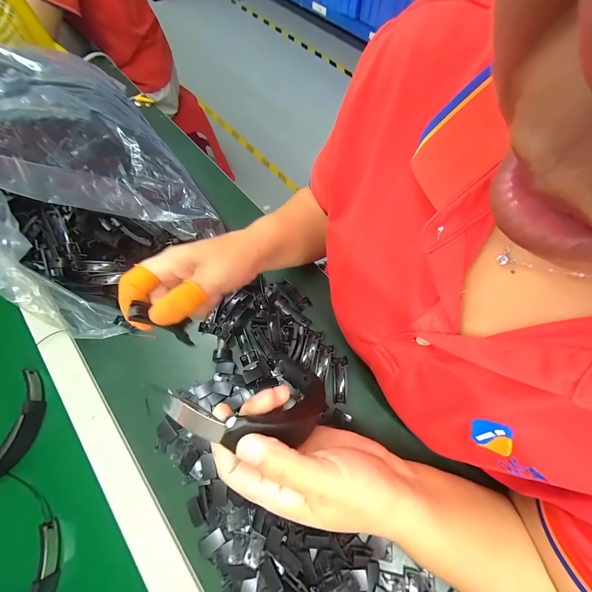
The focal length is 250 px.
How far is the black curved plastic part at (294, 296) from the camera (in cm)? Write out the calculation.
Edges: (281, 280), (307, 308)
Actual size ~ 5.9 cm
Size in the image = sqrt((307 - 281)**2 + (308 - 280)**2) = 38 px
Depth = focal length * actual size / size in the image = 250 * 5.9 / 38 = 38.8 cm
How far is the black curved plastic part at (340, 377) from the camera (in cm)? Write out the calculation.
Edges: (339, 357), (339, 403)
Actual size ~ 6.2 cm
Size in the image = 403 - 357 = 46 px
Depth = focal length * actual size / size in the image = 250 * 6.2 / 46 = 33.7 cm
